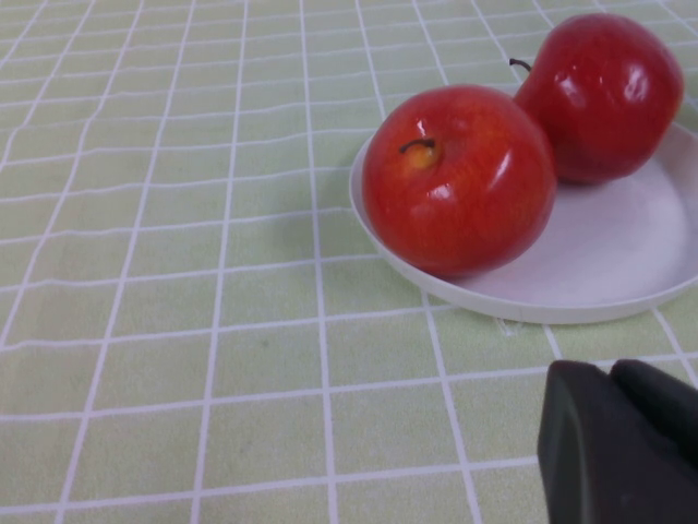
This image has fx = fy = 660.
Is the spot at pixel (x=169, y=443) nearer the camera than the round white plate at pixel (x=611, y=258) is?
yep
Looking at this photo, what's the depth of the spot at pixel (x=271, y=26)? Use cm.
55.7 centimetres from the camera.
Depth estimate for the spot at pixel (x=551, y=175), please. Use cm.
27.5 centimetres from the camera.
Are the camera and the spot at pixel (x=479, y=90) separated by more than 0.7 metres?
nope
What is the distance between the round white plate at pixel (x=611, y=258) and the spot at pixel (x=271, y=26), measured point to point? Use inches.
Estimated: 14.4 inches.
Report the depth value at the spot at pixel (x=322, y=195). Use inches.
The spot at pixel (x=322, y=195) sits about 14.7 inches away.
